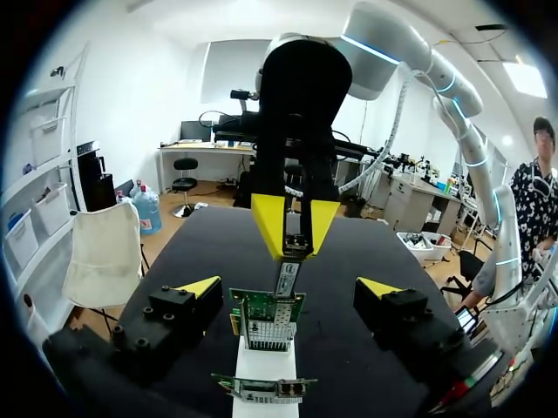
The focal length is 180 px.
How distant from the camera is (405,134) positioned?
2456 mm

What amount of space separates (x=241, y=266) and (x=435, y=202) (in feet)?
8.625

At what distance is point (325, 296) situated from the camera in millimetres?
319

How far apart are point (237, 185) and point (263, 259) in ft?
8.842

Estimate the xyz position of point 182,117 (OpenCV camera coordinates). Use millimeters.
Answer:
(-1803, -1654, 2465)

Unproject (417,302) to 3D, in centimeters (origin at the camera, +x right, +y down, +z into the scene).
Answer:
(5.9, 4.0, 6.0)

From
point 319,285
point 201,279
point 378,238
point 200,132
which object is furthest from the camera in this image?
point 200,132

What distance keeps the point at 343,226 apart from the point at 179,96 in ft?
10.389

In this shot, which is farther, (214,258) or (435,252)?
(435,252)

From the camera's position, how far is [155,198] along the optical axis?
4.898 feet

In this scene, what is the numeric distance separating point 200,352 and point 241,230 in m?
0.341

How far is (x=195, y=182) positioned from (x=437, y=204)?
305.5 cm

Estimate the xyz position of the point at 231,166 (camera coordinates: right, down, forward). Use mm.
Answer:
(-908, -753, 2817)

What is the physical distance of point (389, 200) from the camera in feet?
6.181

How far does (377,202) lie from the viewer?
2.227 m

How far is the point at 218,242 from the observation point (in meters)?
0.427

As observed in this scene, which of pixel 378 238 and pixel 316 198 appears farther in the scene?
pixel 378 238

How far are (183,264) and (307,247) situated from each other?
1.093ft

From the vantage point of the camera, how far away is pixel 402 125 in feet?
7.895

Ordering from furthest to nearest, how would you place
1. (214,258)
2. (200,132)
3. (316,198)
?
(200,132) → (214,258) → (316,198)

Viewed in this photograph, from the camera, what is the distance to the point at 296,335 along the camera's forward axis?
9.45 inches

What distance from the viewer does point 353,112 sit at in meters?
2.522

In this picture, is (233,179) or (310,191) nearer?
(310,191)
